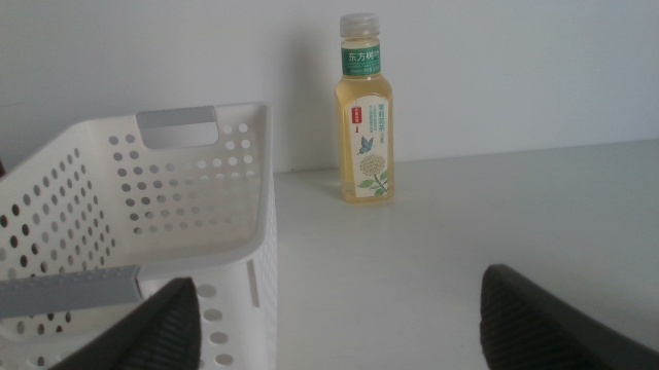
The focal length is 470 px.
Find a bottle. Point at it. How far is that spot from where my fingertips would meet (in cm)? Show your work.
Where the fingertips would meet: at (344, 306), depth ≈ 11.9 cm
Bottle: at (362, 91), depth ≈ 48.5 cm
Forward = object depth − fingertip depth = 48.5 − 11.9 = 36.6 cm
Right of the fingertips ≈ 3.1 cm
Down from the fingertips ≈ -12.8 cm
Total distance = √(forward² + right² + down²) = √(36.6² + 3.1² + (-12.8)²) = 38.9 cm
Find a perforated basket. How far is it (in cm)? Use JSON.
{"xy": [142, 193], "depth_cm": 47.0}
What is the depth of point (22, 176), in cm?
32.0
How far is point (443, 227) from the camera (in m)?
0.493
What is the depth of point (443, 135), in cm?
64.3
